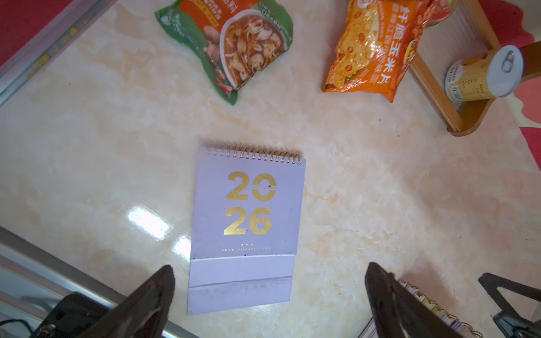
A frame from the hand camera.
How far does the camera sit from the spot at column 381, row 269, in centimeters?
About 8.5 cm.
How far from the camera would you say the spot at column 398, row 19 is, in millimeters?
It's roughly 244 mm from the lens.
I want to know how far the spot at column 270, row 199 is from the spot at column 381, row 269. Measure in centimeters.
~18.6 cm
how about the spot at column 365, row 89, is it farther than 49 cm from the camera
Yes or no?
no
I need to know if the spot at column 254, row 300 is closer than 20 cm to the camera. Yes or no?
no
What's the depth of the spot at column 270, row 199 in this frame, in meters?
The camera is 0.265 m from the spot at column 270, row 199.
